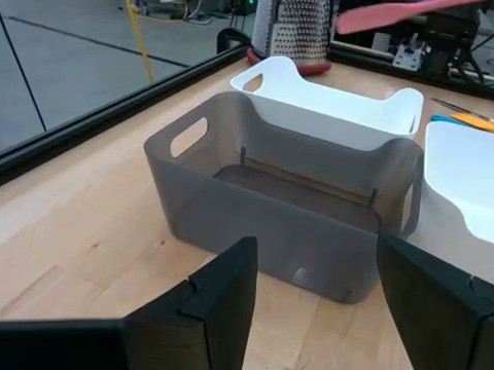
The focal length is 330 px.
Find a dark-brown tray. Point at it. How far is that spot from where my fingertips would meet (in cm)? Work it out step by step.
Where the fingertips would meet: pixel (314, 246), depth ≈ 11.0 cm
Dark-brown tray: pixel (281, 210), depth ≈ 20.8 cm
Ahead = object depth − fingertip depth = 20.8 − 11.0 = 9.8 cm
Right of the fingertips ≈ -1.1 cm
Down from the fingertips ≈ -0.6 cm
Distance = √(ahead² + right² + down²) = √(9.8² + (-1.1)² + (-0.6)²) = 9.9 cm
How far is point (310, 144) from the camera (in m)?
0.327
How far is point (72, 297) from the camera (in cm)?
22.6
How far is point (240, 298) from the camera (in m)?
0.081
